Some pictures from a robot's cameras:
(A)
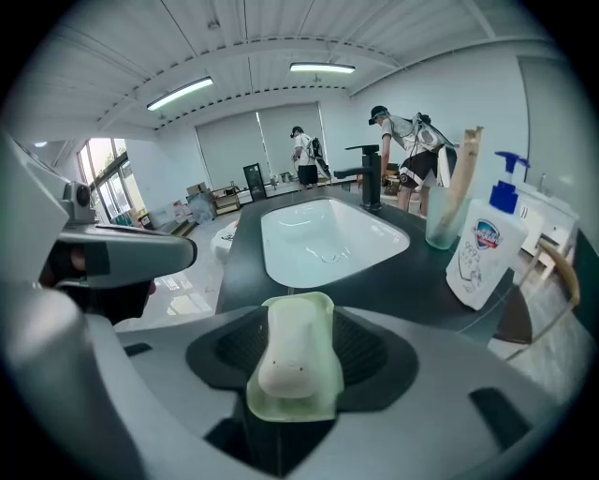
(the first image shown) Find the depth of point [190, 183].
3.12 metres
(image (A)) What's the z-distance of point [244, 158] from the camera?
3.31 metres
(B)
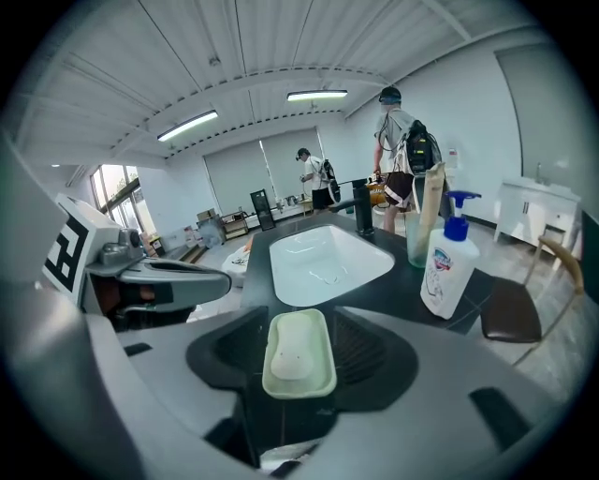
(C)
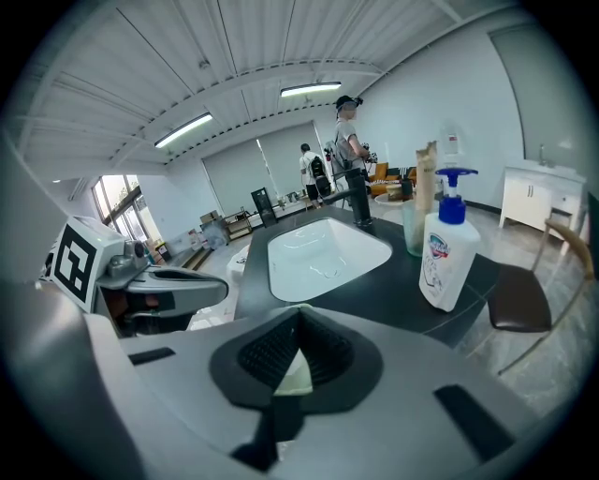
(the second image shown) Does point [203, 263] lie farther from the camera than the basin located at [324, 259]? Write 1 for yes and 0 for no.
1
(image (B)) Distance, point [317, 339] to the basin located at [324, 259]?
0.44 metres
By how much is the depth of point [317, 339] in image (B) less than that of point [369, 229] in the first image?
0.19 metres
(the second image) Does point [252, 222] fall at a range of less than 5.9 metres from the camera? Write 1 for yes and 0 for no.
1
